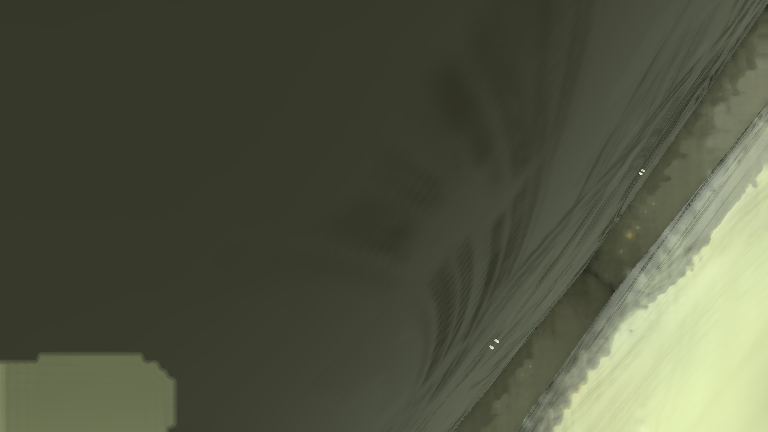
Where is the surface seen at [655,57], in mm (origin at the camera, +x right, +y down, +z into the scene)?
(283, -165, 514)

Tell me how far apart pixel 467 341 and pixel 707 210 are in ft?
1.88

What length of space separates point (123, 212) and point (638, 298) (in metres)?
1.03

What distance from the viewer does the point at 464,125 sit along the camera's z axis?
0.23m

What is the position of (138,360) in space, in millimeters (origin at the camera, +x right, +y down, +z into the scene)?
(-72, 42, 145)

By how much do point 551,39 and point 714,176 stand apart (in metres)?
1.42

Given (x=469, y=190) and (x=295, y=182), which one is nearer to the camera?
(x=295, y=182)

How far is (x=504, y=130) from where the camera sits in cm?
27.8

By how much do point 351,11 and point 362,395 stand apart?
0.32 meters

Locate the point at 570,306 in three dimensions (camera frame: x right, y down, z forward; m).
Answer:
(0.816, 0.396, 2.163)

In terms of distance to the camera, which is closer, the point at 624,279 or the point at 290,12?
the point at 290,12

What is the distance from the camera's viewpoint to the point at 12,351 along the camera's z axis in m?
0.11

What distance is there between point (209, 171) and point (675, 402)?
30.3 centimetres

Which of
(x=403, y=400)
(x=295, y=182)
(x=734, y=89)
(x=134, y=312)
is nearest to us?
(x=134, y=312)

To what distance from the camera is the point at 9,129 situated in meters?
0.08

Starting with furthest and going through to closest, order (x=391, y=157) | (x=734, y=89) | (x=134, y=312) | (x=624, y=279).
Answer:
(x=624, y=279) → (x=734, y=89) → (x=391, y=157) → (x=134, y=312)

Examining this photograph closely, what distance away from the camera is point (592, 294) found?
7.295ft

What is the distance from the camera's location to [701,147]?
1.71 metres

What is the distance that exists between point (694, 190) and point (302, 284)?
1.98 metres

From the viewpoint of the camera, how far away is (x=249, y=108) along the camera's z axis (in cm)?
12.1

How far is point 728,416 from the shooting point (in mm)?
214

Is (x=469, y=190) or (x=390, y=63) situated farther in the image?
(x=469, y=190)

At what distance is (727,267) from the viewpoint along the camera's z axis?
42.1cm
